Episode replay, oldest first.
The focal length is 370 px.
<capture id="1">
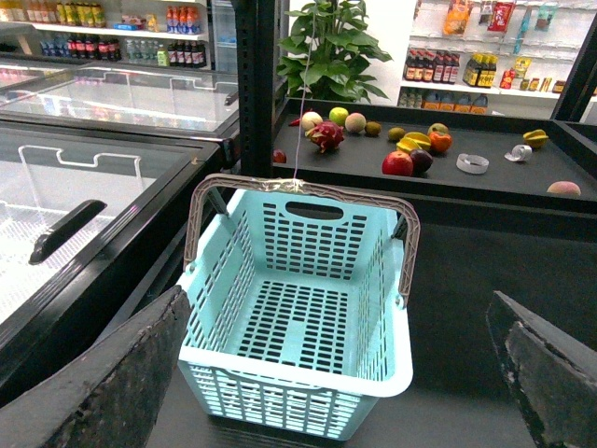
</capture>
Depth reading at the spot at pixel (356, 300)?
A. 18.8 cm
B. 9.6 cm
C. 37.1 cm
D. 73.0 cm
D
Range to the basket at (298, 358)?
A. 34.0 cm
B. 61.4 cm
B
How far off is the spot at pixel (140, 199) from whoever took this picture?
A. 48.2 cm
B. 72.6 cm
B
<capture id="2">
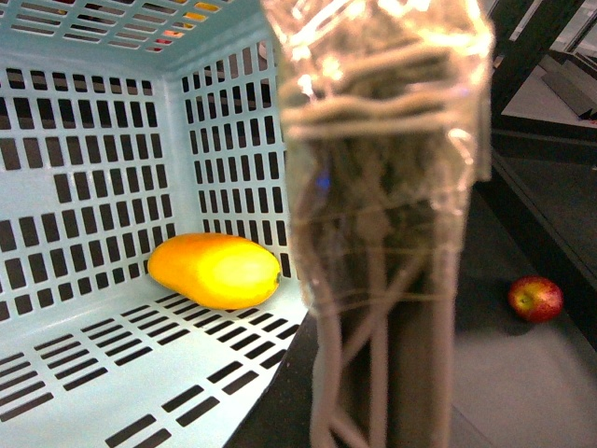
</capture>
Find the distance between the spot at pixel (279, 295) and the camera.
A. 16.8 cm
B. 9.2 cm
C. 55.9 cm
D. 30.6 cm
D
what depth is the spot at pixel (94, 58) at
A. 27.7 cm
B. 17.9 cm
A
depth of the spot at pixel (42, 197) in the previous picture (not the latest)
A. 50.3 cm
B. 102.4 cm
B
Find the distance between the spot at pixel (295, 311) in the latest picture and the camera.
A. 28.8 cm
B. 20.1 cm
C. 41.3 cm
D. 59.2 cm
A
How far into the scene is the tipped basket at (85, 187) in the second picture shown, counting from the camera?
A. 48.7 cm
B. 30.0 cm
B
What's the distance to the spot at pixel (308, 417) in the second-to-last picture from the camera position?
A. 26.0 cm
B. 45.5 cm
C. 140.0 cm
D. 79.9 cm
B
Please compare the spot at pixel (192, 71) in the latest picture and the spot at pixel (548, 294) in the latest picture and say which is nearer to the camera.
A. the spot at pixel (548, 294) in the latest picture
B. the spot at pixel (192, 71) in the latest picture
B
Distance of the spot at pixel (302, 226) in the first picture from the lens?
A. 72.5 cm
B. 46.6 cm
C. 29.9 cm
A
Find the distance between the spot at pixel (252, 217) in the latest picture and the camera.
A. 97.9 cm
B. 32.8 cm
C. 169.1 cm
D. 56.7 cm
B
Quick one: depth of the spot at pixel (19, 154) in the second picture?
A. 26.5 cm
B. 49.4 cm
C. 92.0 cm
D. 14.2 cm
A
